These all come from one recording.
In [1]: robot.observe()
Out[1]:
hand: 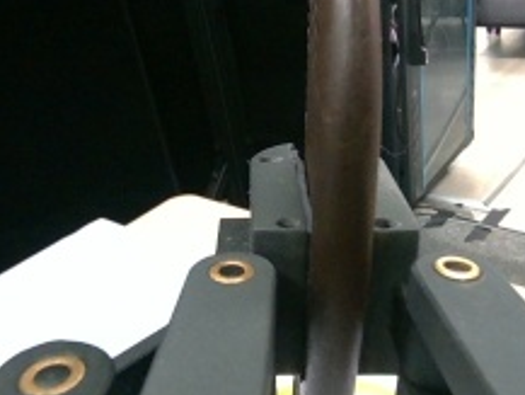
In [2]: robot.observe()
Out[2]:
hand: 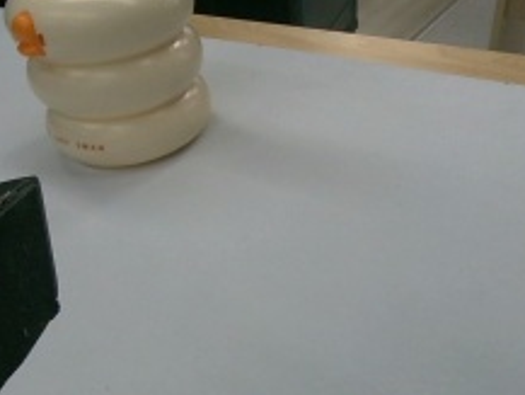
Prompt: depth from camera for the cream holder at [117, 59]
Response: 10.9 in

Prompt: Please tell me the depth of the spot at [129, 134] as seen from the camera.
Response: 11.8 in

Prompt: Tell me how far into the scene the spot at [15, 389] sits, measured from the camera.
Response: 7.9 in

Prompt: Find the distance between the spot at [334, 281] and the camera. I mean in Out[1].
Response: 3.0 in

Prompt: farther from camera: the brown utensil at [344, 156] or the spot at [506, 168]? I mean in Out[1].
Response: the spot at [506, 168]

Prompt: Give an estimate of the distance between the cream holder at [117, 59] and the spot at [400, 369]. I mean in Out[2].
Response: 8.0 in

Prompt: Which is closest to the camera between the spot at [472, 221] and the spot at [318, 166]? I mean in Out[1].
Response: the spot at [318, 166]

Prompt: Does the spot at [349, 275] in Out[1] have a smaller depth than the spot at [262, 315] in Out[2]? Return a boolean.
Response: true

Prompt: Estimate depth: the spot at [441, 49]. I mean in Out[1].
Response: 64.4 in

